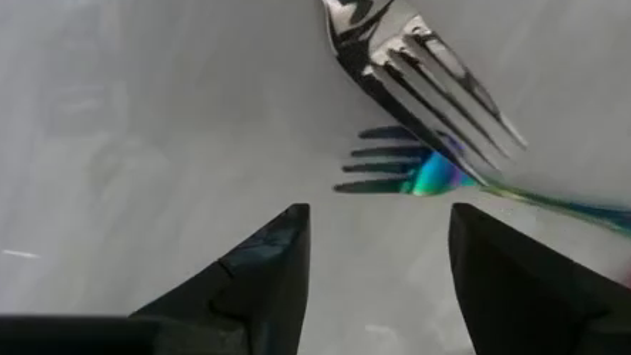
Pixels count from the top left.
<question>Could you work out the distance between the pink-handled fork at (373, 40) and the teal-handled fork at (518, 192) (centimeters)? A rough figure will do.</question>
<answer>8</answer>
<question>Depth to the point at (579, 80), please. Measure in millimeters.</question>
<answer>151</answer>
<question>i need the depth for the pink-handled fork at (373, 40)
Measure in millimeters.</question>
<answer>127</answer>
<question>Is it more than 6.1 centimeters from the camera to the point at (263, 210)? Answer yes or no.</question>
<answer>yes</answer>
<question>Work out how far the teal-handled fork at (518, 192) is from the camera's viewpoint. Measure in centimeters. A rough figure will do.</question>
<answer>17</answer>
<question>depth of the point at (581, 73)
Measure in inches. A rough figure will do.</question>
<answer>6</answer>
